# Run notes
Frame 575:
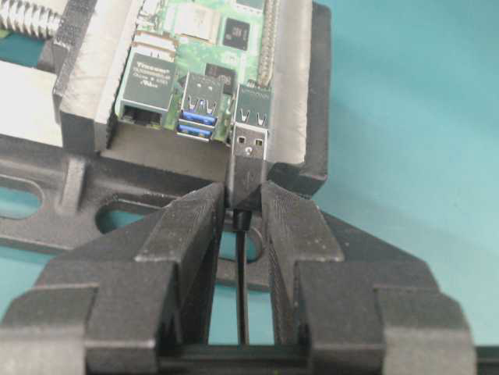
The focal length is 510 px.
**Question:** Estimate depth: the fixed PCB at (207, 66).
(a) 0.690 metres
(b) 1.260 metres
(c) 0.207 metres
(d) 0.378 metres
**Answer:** c

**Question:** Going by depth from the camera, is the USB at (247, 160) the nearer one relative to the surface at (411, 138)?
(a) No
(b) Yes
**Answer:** b

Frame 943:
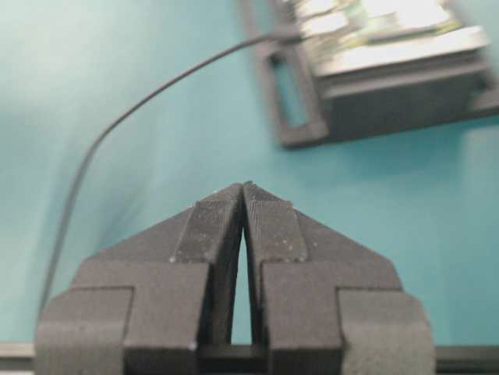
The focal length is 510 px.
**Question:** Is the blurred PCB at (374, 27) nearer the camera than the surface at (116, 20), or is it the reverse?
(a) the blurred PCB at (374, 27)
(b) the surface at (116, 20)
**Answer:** a

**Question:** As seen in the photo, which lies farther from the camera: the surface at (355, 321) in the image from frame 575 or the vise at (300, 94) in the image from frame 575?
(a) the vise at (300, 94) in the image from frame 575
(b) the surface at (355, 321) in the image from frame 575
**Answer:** a

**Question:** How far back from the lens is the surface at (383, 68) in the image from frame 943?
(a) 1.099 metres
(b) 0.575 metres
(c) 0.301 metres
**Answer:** c

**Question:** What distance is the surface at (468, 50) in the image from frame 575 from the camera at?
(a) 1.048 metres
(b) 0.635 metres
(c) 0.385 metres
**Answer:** c

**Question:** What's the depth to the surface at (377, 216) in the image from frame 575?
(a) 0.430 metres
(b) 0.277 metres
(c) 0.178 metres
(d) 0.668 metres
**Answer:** b

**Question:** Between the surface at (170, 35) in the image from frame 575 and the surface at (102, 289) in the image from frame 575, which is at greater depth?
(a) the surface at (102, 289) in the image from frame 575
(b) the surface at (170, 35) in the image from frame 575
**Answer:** b

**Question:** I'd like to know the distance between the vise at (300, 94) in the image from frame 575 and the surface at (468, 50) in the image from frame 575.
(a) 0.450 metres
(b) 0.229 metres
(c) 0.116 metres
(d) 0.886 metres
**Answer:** b

